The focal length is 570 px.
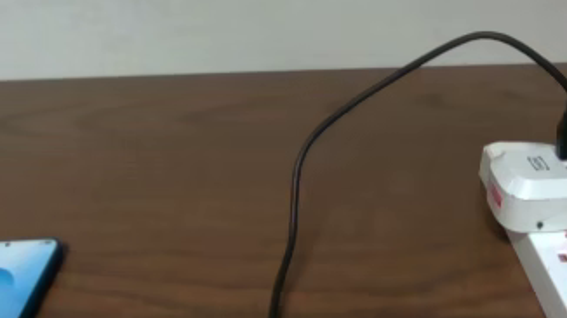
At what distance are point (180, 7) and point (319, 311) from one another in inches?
14.75

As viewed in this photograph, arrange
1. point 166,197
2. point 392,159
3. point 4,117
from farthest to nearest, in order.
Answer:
point 4,117, point 392,159, point 166,197

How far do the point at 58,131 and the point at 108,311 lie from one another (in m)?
0.247

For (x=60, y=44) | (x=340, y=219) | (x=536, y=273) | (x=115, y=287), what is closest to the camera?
(x=536, y=273)

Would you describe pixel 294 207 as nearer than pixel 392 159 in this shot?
Yes

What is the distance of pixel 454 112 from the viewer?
516 millimetres

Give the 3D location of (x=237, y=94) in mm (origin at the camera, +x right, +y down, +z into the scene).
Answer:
(-46, -64, 566)

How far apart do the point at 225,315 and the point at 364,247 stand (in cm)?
10.1

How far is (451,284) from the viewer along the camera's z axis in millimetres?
333

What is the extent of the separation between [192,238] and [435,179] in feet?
0.608

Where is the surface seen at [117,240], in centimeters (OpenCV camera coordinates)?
(-11.3, 5.6, 38.4)

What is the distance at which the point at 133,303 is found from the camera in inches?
13.15

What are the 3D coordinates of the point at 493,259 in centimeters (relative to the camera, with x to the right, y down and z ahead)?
(12.9, 6.2, 34.9)

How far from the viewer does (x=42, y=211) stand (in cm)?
41.7

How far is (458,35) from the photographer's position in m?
0.578

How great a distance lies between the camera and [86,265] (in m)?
0.365

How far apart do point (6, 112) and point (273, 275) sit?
14.44 inches

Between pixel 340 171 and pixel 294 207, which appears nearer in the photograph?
pixel 294 207

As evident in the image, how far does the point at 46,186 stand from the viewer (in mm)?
445

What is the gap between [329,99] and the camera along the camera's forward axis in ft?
1.796

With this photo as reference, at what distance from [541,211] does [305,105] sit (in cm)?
26.4

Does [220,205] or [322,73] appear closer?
[220,205]

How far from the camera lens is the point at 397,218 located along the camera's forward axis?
0.389 m
